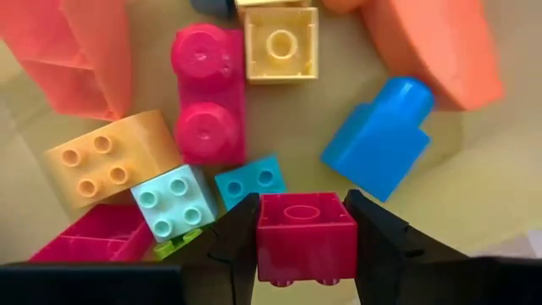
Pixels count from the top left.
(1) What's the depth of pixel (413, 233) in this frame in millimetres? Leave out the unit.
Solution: 70
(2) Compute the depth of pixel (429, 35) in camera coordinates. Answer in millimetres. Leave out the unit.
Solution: 119
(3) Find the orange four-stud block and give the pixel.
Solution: (110, 165)
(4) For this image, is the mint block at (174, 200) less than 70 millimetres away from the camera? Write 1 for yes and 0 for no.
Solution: 0
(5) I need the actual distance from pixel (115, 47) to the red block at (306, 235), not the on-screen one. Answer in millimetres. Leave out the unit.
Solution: 125
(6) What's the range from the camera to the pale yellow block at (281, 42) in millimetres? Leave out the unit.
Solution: 125
